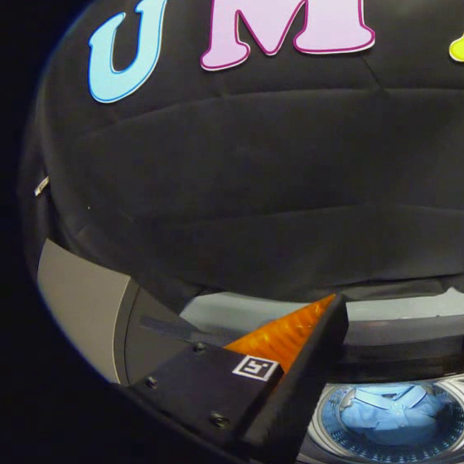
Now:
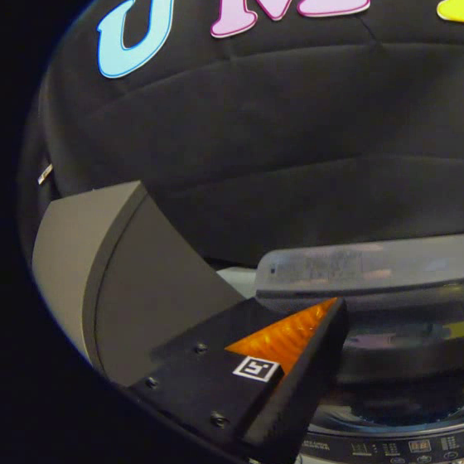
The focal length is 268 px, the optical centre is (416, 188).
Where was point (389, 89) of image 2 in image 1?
[393, 138]
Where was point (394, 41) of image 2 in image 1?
[400, 85]
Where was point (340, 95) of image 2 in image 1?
[339, 143]
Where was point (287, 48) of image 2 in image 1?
[282, 89]
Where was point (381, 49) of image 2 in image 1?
[385, 94]
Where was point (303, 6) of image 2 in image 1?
[300, 40]
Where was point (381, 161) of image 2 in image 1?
[381, 210]
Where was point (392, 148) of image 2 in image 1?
[393, 198]
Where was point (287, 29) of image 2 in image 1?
[283, 67]
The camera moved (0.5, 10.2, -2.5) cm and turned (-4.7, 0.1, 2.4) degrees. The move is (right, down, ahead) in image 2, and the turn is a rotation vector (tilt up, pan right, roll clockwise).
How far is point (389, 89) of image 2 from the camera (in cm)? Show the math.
Match in image 1: (393, 138)
Lens distortion: too large to triangulate
Depth ≈ 61.6 cm
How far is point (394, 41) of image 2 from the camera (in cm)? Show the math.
Match in image 1: (400, 85)
Lens distortion: too large to triangulate
Depth ≈ 52.6 cm
